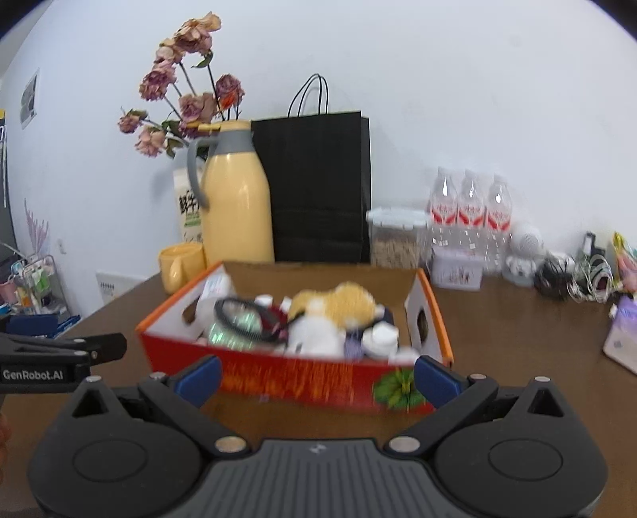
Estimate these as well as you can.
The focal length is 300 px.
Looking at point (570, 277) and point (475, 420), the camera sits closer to point (475, 420).
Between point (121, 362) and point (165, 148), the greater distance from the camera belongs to point (165, 148).
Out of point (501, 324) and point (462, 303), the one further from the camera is point (462, 303).
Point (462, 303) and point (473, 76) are 50 cm apart.
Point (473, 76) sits 46 cm from the camera.
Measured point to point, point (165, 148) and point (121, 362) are 47 cm apart.
